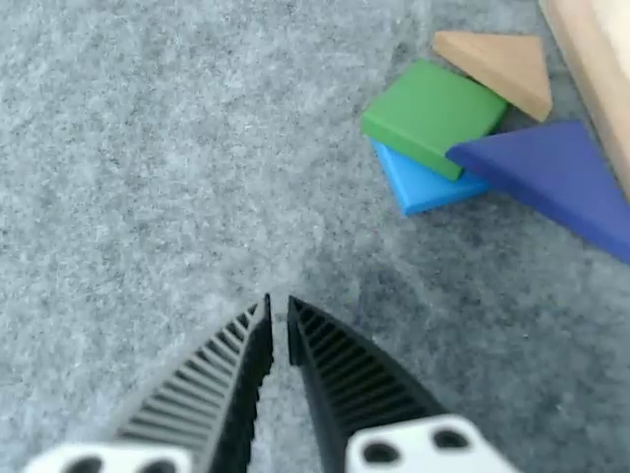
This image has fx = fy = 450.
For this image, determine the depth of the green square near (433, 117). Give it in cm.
It's 13.5 cm away.
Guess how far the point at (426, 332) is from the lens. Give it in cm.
13.6 cm or so.
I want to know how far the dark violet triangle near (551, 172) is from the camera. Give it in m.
It's about 0.120 m away.
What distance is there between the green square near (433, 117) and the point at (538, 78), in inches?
I'd say 1.2 in.
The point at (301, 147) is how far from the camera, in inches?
The point at (301, 147) sits about 6.0 in away.
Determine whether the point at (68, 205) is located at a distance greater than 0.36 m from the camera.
No
